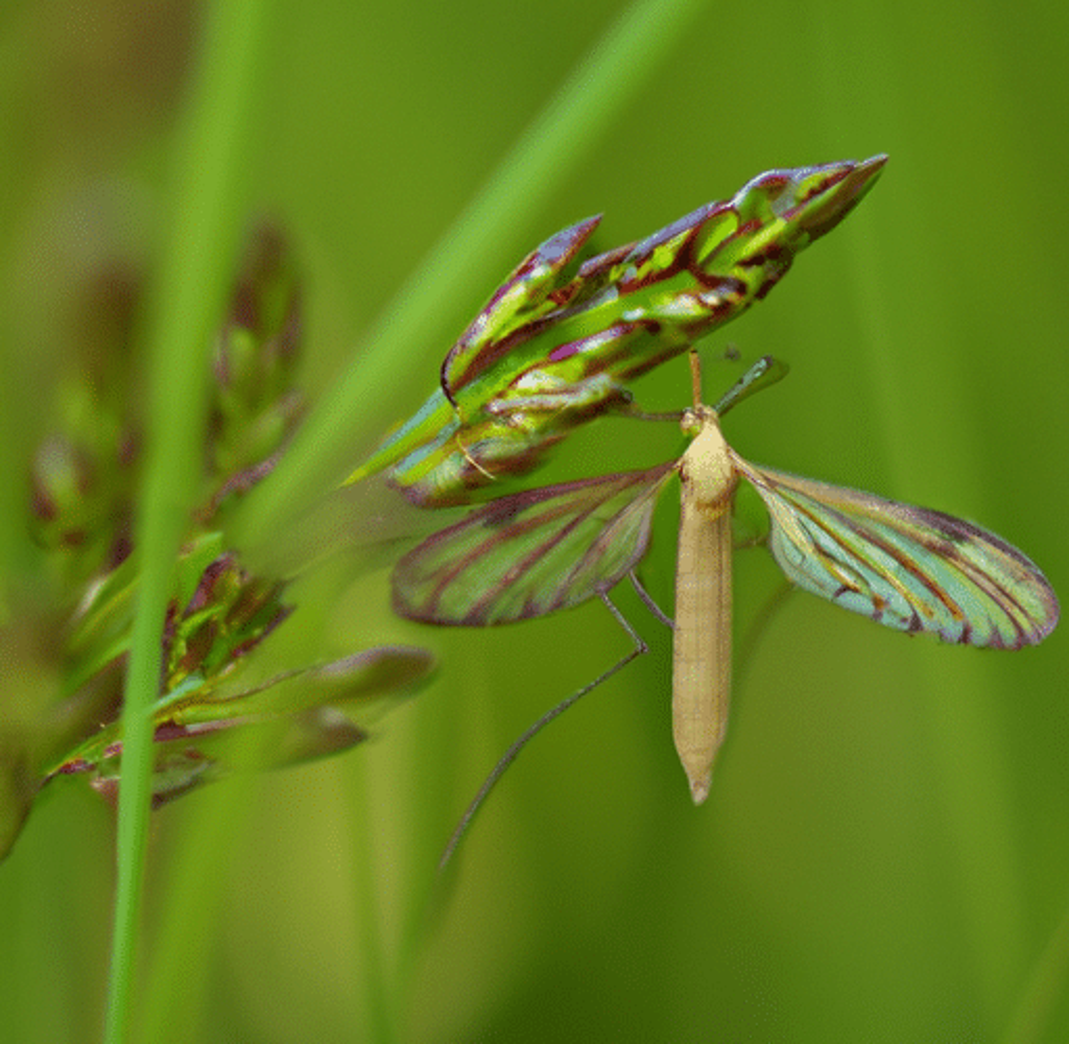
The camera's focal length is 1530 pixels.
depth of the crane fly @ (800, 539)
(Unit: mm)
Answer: 88
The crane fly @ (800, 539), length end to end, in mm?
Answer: 36
